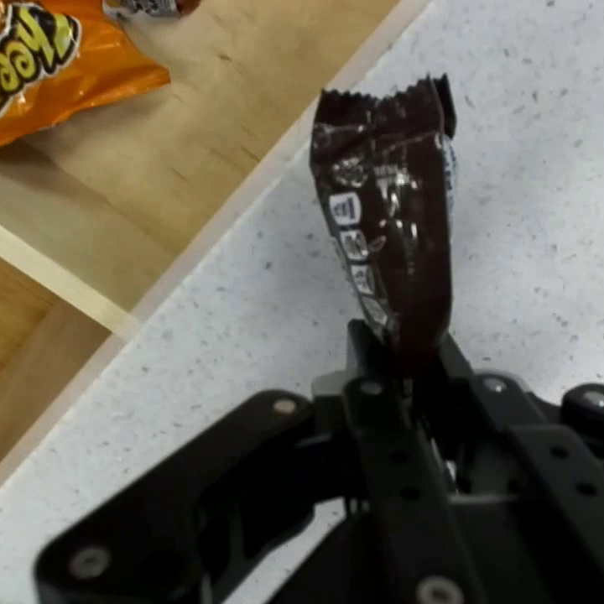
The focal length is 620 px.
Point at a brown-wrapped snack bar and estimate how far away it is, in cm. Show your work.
Position in the image: (383, 162)
Edge pixels: (382, 98), (382, 340)
Apparent size = 340 - 98 = 242 px
Actual size ~ 5.2 cm
Depth = focal length * actual size / apparent size = 620 * 5.2 / 242 = 13.3 cm
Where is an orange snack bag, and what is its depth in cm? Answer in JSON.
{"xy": [22, 61], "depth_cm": 27.0}
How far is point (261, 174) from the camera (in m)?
0.205
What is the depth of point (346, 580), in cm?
8.3
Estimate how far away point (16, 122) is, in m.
0.278
